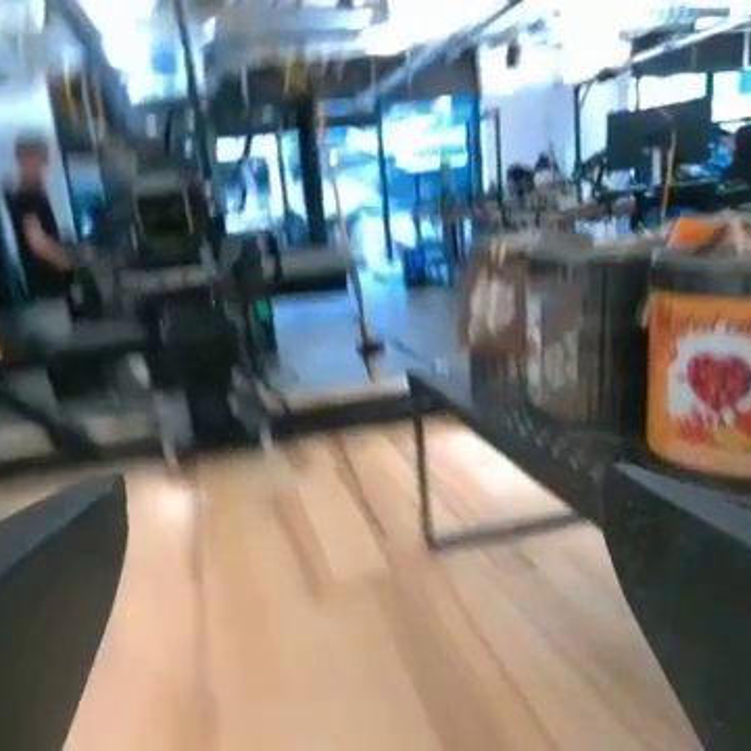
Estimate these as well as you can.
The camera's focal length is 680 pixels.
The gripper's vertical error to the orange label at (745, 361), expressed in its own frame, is 2.2 cm down.
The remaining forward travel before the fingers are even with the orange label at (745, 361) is 12.9 cm.
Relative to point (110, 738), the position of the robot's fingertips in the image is higher.
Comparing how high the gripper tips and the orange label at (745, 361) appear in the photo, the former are lower.
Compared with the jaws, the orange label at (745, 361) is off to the right.
